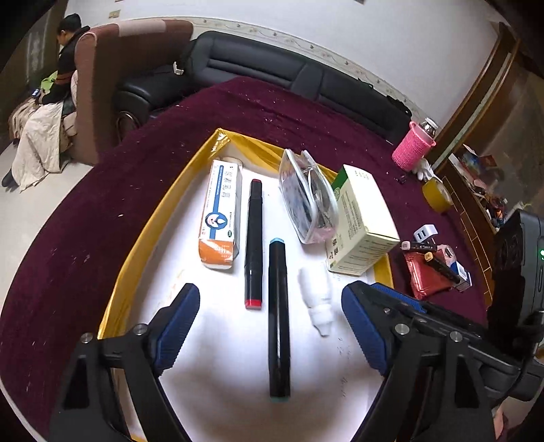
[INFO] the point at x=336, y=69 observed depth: 1202 mm
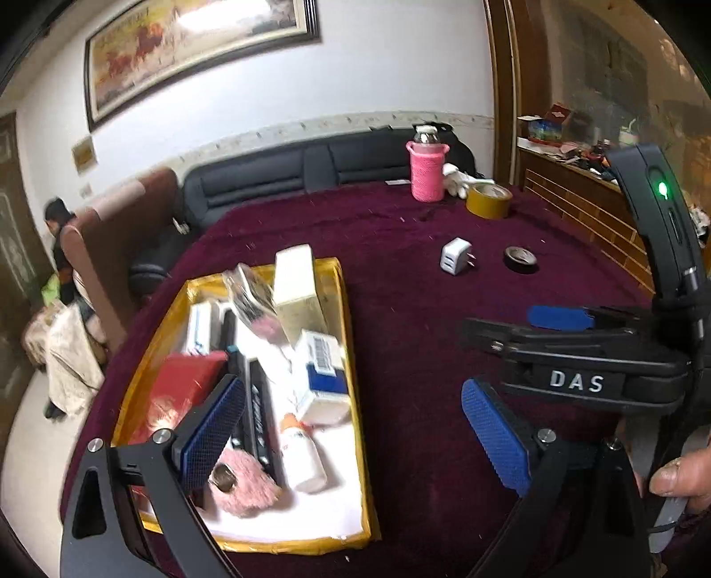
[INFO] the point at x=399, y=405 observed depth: 229 mm
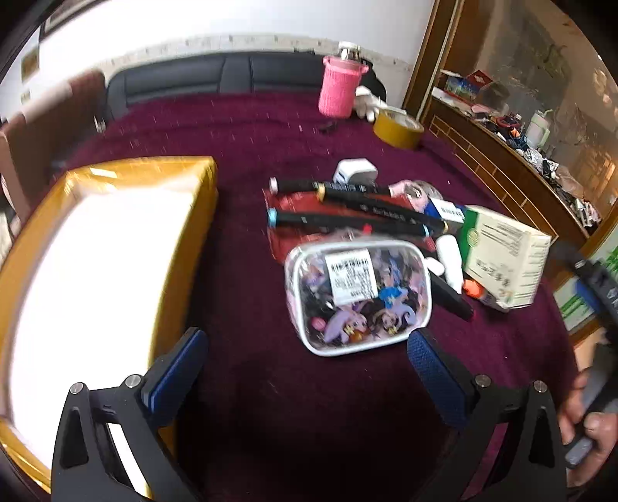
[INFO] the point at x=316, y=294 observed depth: 148 mm
